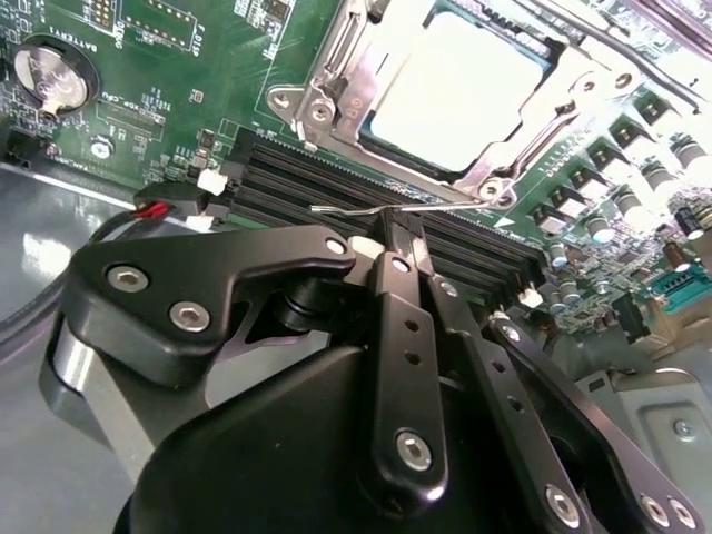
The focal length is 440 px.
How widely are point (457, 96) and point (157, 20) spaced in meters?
0.090

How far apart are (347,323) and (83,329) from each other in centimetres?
6.1

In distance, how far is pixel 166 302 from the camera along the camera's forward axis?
0.072 metres

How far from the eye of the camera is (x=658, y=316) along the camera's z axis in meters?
0.215

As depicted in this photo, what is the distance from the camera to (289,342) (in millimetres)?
112

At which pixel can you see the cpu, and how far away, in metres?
(455, 82), 0.129 metres

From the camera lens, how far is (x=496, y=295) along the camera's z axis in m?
0.207

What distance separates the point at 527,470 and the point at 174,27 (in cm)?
14.0

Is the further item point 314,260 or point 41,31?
point 41,31

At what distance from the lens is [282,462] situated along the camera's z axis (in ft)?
0.201

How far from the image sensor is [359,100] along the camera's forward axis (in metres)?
0.134

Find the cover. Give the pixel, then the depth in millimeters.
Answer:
(340, 67), 127 millimeters

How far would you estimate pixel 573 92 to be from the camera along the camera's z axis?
5.22 inches

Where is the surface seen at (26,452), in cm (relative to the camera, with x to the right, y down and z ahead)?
(-8.5, 4.8, 11.2)

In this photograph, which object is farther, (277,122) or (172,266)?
(277,122)

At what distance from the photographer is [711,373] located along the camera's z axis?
0.627 ft

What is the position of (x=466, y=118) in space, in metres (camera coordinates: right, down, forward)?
(0.035, -0.046, 0.138)

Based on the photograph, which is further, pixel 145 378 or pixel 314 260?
pixel 314 260

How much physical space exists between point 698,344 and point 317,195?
184mm
